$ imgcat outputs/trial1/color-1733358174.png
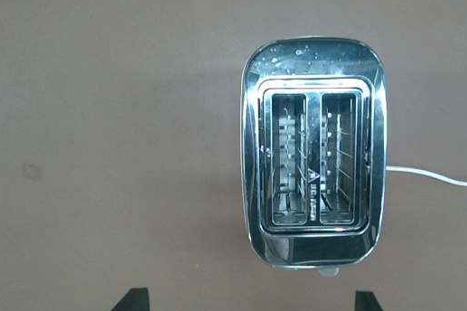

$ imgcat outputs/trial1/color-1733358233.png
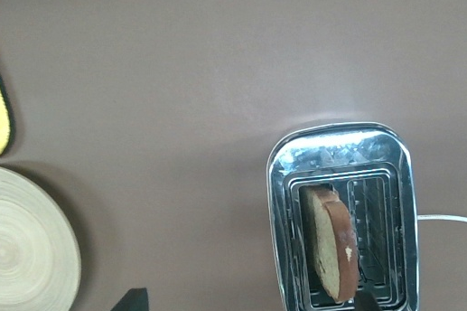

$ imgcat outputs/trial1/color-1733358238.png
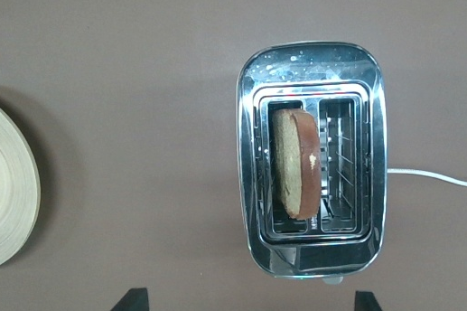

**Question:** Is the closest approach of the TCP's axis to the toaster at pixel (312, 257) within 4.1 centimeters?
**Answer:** no

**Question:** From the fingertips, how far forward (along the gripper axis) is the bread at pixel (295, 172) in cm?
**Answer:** 16.3

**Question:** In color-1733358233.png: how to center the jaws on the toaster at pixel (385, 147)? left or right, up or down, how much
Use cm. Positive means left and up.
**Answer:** [-12.1, 6.2]

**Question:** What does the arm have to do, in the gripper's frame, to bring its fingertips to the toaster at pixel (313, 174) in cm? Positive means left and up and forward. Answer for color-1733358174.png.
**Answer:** [-5.0, 3.1, 21.9]

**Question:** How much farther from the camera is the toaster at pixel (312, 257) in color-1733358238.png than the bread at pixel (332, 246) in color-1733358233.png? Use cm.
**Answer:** 4.9

